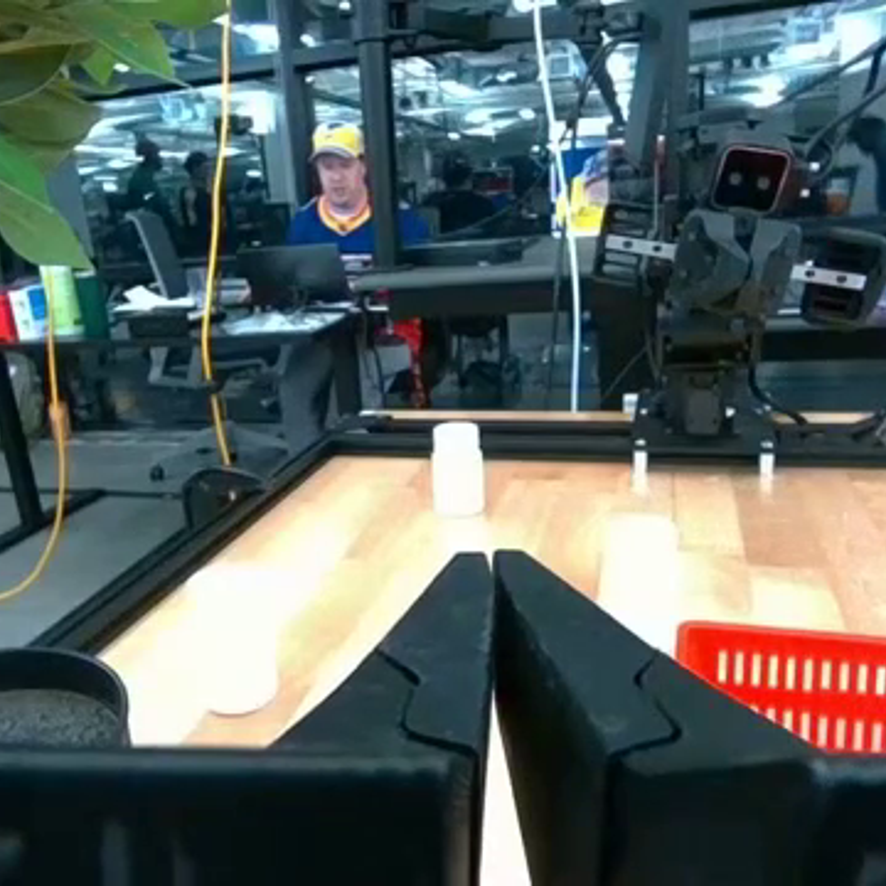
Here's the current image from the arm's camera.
Q1. Relative to the gripper, is the plant pot at (25, 697) on the left side? Format: JSON
A1. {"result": true}

Q2. Along the image's horizontal axis, which side of the red basket at (872, 697) do the jaws fall on? Format: JSON
A2. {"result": "left"}

Q3. Which vertical image direction gets the gripper lined up with the red basket at (872, 697)? Format: JSON
A3. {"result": "down"}

Q4. Gripper should avoid the plant pot at (25, 697). Up or down in the image? Format: JSON
A4. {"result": "up"}

